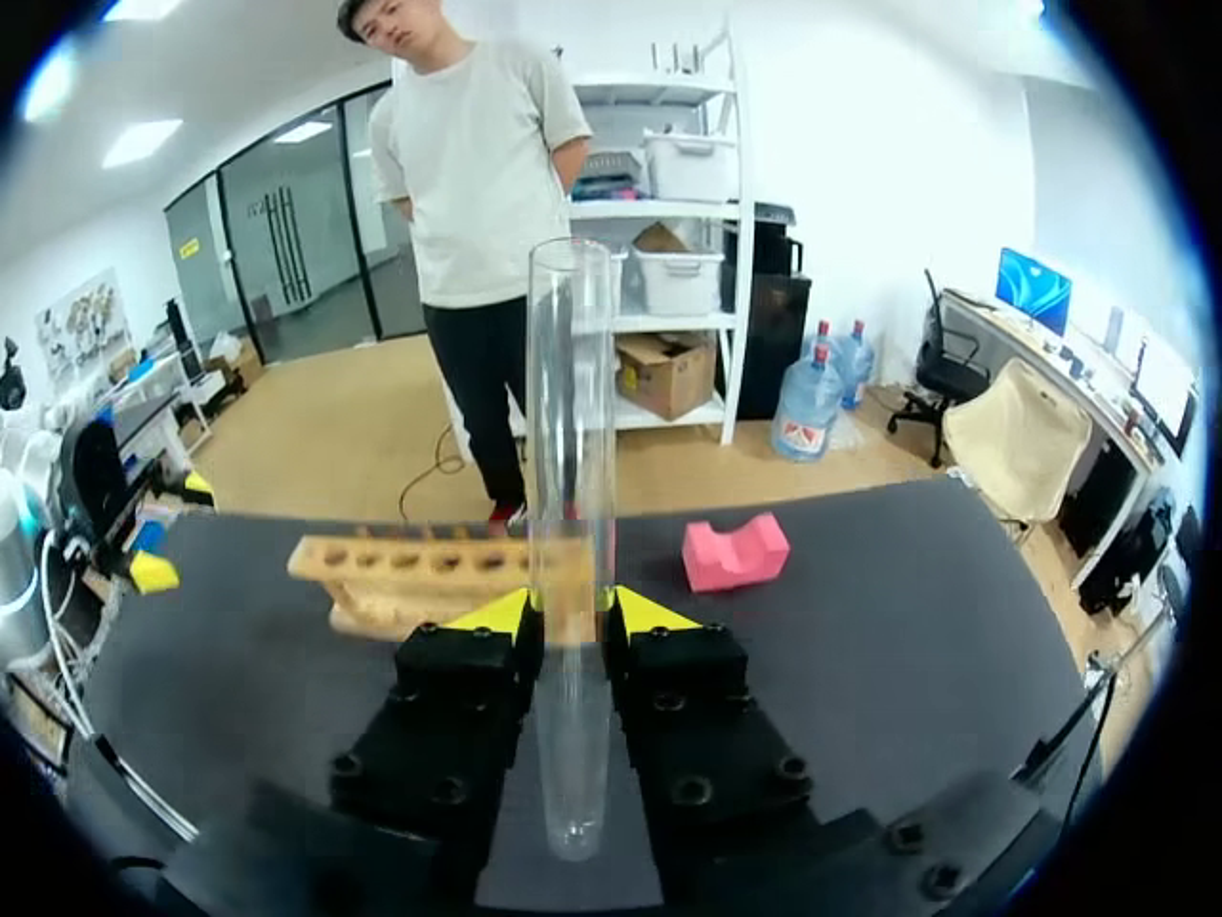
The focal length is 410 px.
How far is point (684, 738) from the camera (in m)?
0.05
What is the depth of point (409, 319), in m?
3.12
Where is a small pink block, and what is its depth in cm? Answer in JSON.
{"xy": [749, 554], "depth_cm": 30.5}
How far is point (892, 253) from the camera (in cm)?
152.2
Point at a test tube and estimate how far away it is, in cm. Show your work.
Location: (569, 352)
Edges: (531, 550), (613, 550)
Size in the image = 613 - 531 = 82 px
Real size ≈ 2.0 cm
Depth = focal length · real size / size in the image = 410 · 2.0 / 82 = 10.0 cm
